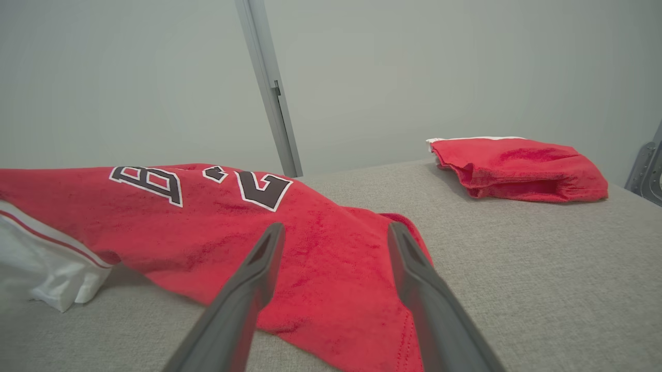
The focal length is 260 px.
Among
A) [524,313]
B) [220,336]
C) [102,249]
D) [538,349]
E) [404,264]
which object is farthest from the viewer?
[102,249]

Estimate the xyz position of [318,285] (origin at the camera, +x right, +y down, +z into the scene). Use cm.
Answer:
(-0.9, 6.0, 19.3)

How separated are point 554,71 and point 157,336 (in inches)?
35.17

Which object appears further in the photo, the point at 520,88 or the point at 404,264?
the point at 520,88

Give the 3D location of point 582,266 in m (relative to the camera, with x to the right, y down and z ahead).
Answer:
(0.199, 0.047, 0.194)

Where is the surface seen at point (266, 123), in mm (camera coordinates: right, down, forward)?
(-178, -230, 699)

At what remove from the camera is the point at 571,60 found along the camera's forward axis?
57.6 cm

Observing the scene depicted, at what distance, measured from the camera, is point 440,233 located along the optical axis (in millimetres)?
247

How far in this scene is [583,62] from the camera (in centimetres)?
57.5

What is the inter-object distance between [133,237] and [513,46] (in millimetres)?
798

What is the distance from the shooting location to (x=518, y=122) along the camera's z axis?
2.168 ft

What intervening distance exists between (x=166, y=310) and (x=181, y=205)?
0.295 feet

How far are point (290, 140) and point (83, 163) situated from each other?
0.649 metres

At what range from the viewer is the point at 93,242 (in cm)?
21.6

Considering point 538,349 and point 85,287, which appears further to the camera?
point 85,287

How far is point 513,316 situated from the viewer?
0.553ft

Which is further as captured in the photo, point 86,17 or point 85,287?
point 86,17

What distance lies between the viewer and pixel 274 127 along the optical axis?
70.8 centimetres

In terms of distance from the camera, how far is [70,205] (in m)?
0.209

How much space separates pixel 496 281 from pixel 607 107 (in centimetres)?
79.6

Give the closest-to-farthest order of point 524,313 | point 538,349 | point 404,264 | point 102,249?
point 404,264, point 538,349, point 524,313, point 102,249

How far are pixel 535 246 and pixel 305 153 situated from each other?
0.597 meters

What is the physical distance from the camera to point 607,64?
572mm
